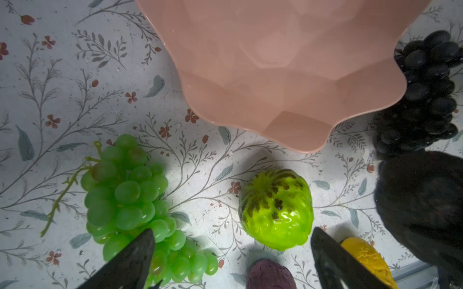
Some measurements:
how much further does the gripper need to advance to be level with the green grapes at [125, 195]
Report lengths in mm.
34

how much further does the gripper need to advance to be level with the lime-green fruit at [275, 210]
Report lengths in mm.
37

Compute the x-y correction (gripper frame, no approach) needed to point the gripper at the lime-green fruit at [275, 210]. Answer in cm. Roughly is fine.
4 right; 2 down

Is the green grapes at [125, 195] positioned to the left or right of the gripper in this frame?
left

